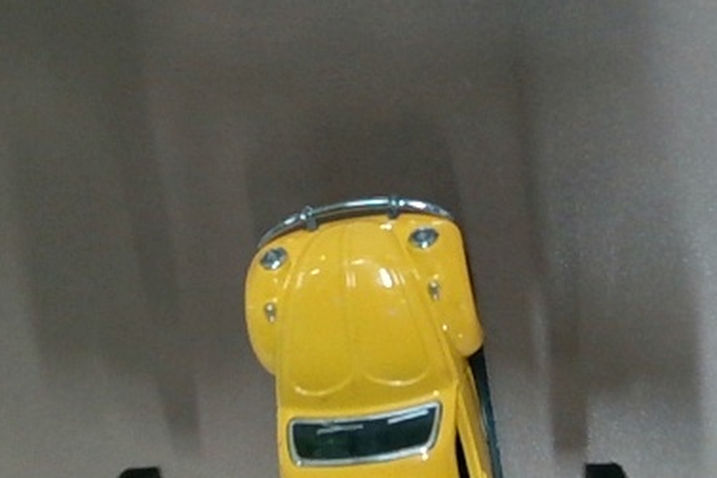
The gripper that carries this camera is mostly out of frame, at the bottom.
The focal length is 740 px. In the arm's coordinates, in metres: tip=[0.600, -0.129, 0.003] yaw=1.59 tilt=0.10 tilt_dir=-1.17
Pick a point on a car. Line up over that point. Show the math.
Car: at (364, 318)
Spot straight below the gripper: (376, 476)
Gap right in the picture ≈ 0.004 m
Gap up in the picture ≈ 0.046 m
Picture right, in the arm's axes = (cos(yaw), sin(yaw)) = (cos(1.59), sin(1.59)) = (-0.019, 1.000)
Picture up, in the arm's axes = (-sin(yaw), cos(yaw)) = (-1.000, -0.019)
Move = gap right · picture right + gap up · picture up = 0.004 · (-0.019, 1.000) + 0.046 · (-1.000, -0.019) = (-0.046, 0.003) m
Target = tip + move = (0.600, -0.129) + (-0.046, 0.003) = (0.554, -0.126) m
Length of the move = √((-0.046)² + 0.003²) = 0.046 m
Lined up to begin with (within 0.02 m)? 0.046 ≥ 0.02, so no
